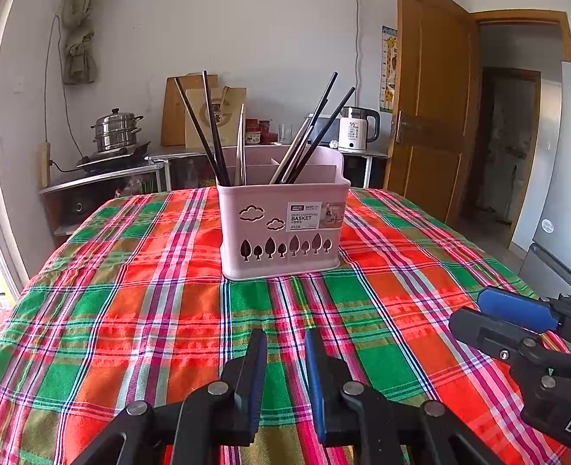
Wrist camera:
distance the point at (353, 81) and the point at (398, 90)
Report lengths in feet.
1.5 feet
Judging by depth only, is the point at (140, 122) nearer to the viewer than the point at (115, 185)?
No
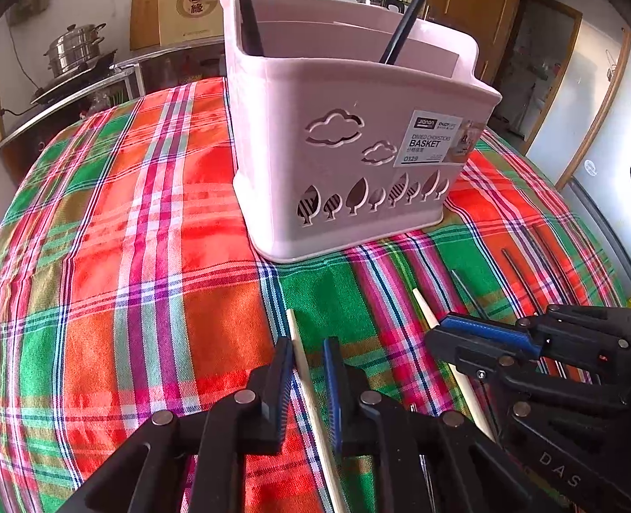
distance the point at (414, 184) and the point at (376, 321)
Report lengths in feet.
0.3 feet
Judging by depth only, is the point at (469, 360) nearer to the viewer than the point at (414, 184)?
Yes
